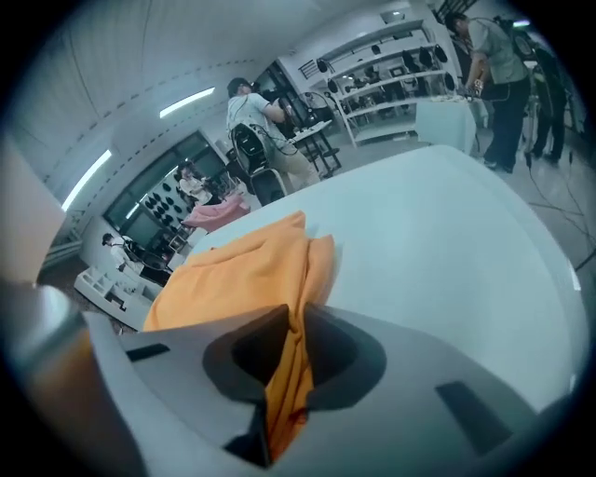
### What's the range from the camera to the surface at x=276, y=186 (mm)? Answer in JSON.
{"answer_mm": 1184}

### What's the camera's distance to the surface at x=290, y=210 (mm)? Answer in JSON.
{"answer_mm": 269}

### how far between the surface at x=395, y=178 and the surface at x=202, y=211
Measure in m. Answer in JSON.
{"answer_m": 2.209}

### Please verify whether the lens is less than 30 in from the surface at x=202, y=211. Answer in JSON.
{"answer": false}

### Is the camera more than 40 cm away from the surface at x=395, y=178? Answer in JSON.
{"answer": false}

